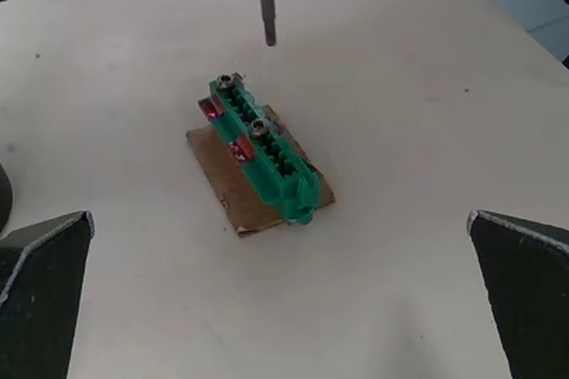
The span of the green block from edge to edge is 1.3 cm.
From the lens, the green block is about 14.1 cm away.
